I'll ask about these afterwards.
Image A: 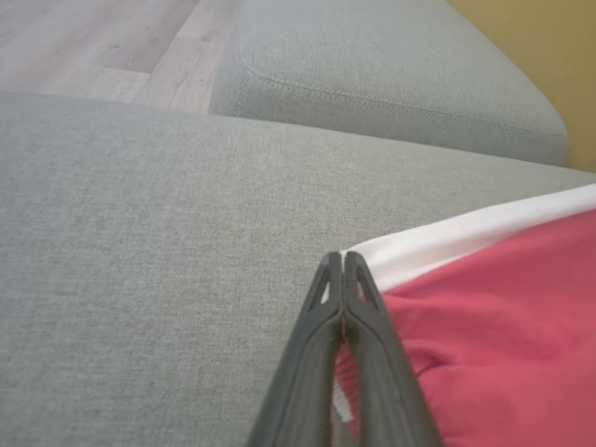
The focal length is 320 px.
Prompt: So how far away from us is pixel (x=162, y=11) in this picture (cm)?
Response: 134.4 cm

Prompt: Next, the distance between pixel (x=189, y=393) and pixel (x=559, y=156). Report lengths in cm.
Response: 61.0 cm

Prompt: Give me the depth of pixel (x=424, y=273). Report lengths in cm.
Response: 14.9 cm

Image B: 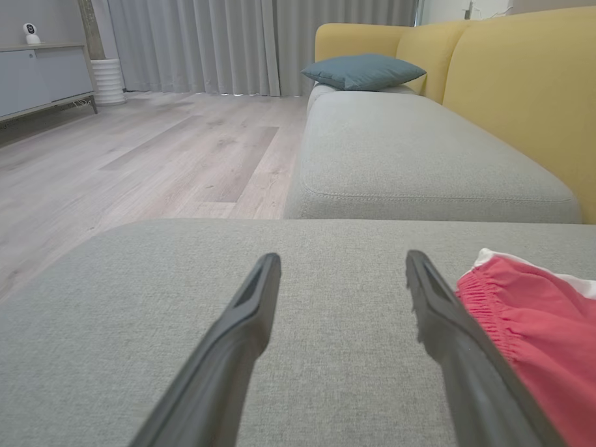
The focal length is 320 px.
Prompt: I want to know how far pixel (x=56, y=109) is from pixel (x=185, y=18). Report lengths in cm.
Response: 147.3 cm

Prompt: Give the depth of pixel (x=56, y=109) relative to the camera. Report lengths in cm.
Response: 281.8 cm

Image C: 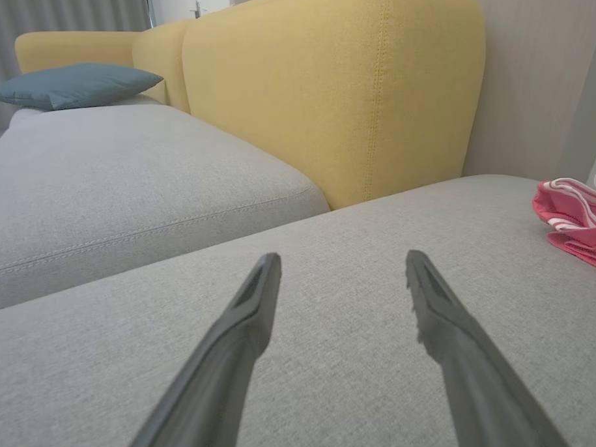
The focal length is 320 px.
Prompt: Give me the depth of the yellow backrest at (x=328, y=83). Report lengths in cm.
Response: 55.3 cm

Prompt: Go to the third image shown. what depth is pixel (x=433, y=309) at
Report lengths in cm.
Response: 7.4 cm

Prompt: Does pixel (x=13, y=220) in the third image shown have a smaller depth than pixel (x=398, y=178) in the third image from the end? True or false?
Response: False

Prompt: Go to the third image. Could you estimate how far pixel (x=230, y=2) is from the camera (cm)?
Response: 154.5 cm

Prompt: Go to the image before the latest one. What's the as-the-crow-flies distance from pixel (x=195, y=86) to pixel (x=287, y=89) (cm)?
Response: 98.7 cm

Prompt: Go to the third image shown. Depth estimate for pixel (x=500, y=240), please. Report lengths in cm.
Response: 28.3 cm

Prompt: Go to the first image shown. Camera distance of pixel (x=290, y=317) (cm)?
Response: 13.9 cm

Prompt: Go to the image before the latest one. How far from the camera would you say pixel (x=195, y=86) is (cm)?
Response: 361.8 cm

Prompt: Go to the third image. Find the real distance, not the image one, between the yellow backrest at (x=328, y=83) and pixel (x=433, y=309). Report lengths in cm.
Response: 54.7 cm

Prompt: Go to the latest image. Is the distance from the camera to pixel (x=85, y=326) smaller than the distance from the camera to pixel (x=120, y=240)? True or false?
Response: True

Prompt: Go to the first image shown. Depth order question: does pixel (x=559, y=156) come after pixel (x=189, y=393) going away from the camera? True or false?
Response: True

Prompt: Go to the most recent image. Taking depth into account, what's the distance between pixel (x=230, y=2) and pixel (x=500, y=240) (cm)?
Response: 171.6 cm

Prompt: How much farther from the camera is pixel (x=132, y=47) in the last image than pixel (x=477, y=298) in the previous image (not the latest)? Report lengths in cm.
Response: 205.6 cm

